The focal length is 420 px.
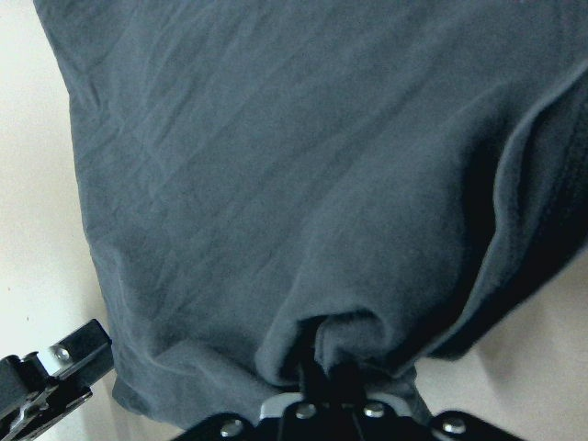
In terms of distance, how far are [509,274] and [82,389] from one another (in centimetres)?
31.7

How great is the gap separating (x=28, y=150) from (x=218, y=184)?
0.854ft

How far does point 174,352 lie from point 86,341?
0.10 m

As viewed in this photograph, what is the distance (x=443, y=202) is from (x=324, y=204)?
0.06 m

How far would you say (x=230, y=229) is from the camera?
0.832 feet

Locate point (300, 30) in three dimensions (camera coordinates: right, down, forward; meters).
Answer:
(0.003, -0.097, 0.218)

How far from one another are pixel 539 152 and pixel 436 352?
89 millimetres

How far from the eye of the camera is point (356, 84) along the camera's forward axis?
0.676 ft

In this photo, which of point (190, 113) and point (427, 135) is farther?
point (190, 113)

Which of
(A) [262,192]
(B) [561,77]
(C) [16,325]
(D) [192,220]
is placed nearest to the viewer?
(B) [561,77]

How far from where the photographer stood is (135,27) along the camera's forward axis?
29.2cm

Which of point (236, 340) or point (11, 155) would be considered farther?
point (11, 155)

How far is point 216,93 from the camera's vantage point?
0.25 m

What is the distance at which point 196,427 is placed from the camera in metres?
0.11

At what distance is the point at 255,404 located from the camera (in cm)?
19.8

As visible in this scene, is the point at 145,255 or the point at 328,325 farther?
the point at 145,255

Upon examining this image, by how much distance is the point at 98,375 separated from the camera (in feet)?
1.09

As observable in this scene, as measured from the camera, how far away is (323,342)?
15.7cm

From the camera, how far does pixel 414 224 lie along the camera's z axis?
16.7 cm

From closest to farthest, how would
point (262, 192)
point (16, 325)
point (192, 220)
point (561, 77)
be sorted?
point (561, 77)
point (262, 192)
point (192, 220)
point (16, 325)

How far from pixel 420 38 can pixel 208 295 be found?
18.5 cm

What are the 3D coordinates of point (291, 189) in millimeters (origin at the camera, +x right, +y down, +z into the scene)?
(-2, -16, 229)

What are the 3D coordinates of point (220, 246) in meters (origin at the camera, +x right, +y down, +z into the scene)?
(-0.045, 0.017, 0.258)
